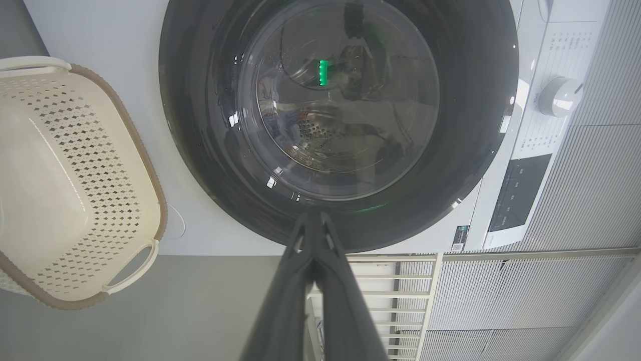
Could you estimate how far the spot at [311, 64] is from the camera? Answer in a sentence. Its depth is about 34 centimetres.
